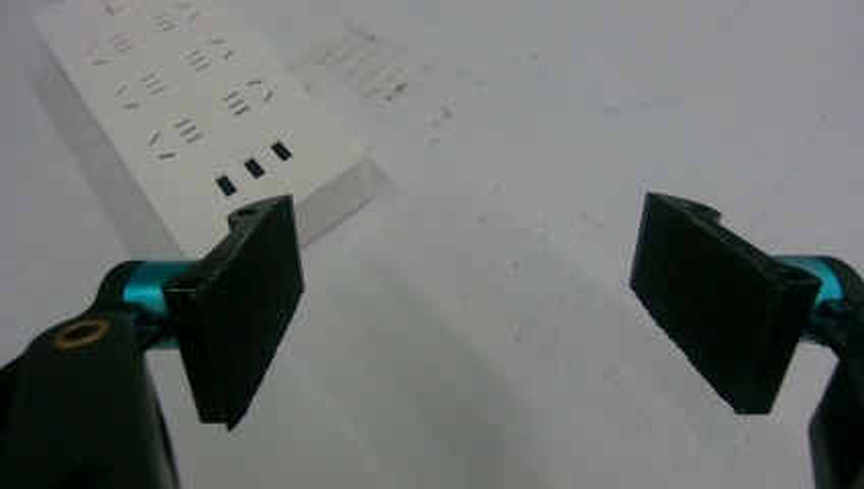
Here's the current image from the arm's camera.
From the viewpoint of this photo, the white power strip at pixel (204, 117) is 20.9 cm away.
